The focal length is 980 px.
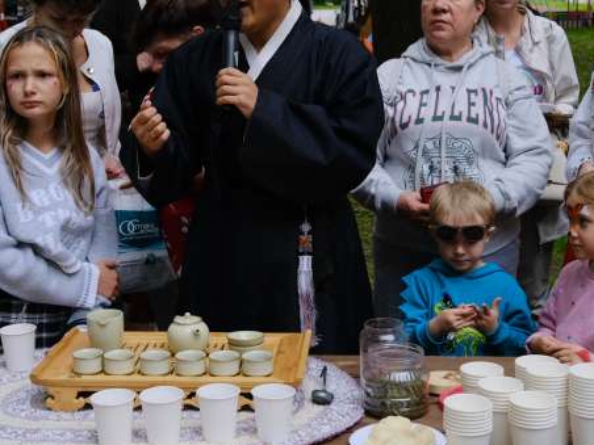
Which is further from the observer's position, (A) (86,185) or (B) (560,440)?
(A) (86,185)

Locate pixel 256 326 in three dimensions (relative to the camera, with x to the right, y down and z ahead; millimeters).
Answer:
(-107, 275, 2625)

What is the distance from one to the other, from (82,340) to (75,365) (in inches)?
8.9

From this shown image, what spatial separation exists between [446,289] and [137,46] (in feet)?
4.71

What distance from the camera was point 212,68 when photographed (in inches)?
104

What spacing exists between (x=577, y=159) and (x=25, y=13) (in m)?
14.9

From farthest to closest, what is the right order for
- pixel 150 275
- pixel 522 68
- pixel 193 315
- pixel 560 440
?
pixel 522 68 > pixel 150 275 > pixel 193 315 > pixel 560 440

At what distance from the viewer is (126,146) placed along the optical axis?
108 inches

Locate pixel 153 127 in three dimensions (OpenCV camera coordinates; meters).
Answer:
(-0.37, -0.24, 2.48)

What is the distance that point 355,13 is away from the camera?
16031 millimetres

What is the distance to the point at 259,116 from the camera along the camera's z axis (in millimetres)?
2366

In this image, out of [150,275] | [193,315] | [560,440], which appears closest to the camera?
[560,440]

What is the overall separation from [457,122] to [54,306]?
1417 mm

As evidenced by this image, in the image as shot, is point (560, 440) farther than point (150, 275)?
No

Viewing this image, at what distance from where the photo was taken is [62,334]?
265 centimetres

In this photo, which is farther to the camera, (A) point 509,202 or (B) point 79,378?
(A) point 509,202

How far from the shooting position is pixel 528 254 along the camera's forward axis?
12.5 feet

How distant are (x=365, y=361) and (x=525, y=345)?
0.75 metres

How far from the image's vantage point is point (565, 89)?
417 centimetres

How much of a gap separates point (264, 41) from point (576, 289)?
1096mm

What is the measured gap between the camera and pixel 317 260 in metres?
2.64

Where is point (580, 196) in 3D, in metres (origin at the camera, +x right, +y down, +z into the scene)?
(0.77, -0.07, 2.68)

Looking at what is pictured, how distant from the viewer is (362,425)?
2.06 meters
